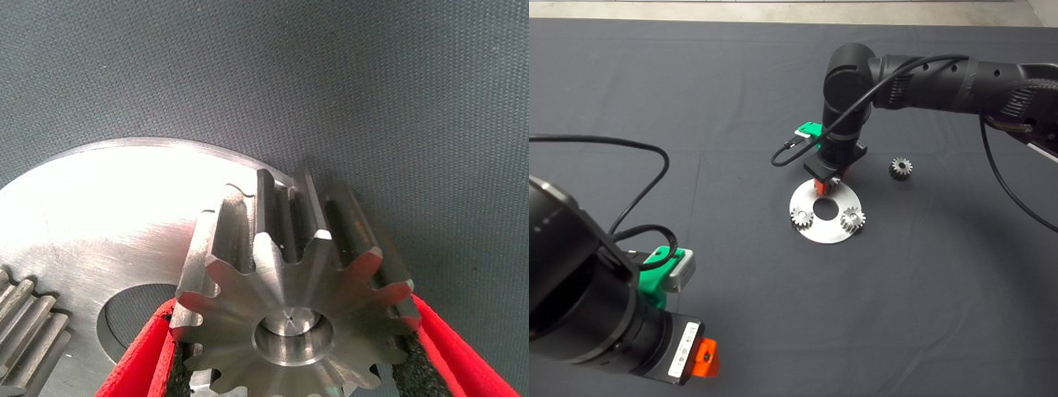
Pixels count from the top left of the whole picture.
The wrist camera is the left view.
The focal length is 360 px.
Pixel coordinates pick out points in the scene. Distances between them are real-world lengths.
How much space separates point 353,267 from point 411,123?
0.153 ft

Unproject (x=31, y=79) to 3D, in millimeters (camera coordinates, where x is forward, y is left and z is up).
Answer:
(86, 57, 29)

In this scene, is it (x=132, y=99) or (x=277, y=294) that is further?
(x=132, y=99)

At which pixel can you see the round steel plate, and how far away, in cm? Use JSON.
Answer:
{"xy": [92, 215], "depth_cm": 9.6}

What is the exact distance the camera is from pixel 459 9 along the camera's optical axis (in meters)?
0.080

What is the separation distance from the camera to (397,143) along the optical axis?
0.094 m

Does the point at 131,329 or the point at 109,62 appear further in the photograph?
the point at 131,329

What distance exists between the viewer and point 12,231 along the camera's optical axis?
3.89 inches

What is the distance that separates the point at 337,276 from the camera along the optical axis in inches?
2.59

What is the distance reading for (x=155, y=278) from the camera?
10.6 centimetres

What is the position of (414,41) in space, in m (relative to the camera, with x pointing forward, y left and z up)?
(0.083, -0.034, 0.036)

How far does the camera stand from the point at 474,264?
0.373 ft

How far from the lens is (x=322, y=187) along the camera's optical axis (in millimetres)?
100

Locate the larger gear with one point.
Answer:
(292, 311)

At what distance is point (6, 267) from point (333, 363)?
0.097 meters

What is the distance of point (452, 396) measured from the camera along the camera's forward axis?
6.2cm

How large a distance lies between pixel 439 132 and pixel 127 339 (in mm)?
123

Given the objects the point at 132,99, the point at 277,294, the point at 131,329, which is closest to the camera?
the point at 277,294
